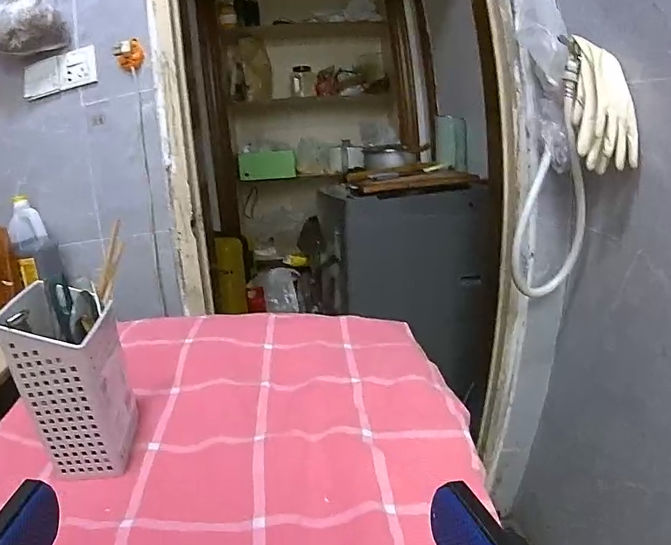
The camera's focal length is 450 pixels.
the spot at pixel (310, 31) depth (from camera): 195 centimeters.
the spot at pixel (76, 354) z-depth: 29 centimeters.
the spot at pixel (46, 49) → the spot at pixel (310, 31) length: 152 centimeters.
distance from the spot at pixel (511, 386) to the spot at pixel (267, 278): 114 centimeters.
